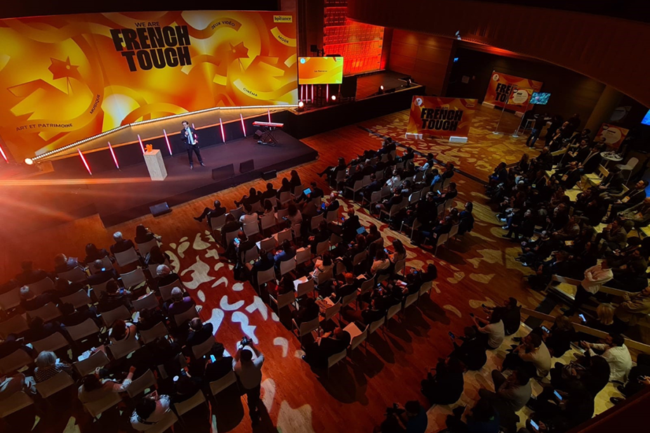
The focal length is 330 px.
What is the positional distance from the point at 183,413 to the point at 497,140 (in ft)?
45.9

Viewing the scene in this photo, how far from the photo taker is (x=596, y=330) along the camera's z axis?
18.5 feet

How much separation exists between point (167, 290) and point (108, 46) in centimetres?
837

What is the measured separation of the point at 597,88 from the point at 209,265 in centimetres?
1563

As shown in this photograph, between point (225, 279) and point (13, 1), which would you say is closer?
point (225, 279)

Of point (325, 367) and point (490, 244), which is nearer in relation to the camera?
point (325, 367)

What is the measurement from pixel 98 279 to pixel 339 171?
628 centimetres

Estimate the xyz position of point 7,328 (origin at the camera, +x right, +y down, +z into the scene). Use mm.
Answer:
(-5175, 1834, 5348)

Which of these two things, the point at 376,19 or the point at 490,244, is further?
the point at 376,19

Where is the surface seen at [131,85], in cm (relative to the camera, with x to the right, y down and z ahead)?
(-629, -426, 1062)

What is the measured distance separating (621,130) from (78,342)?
15.8m

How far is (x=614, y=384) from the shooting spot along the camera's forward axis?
17.0ft

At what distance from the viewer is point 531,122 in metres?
13.9

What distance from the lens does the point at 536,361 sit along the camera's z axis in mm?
4820

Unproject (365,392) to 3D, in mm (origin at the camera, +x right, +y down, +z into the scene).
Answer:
(624, 2723, 5074)

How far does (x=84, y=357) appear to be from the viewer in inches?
191

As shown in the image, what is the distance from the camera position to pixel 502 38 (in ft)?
31.9

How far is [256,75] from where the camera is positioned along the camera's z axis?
508 inches

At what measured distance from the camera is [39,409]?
471 cm

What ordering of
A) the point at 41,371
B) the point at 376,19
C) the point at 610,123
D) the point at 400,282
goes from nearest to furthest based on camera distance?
the point at 41,371, the point at 400,282, the point at 610,123, the point at 376,19

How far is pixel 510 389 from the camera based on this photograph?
432cm

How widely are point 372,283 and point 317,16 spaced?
12.3 metres

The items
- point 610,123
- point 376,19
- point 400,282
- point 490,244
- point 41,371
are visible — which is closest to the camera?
point 41,371
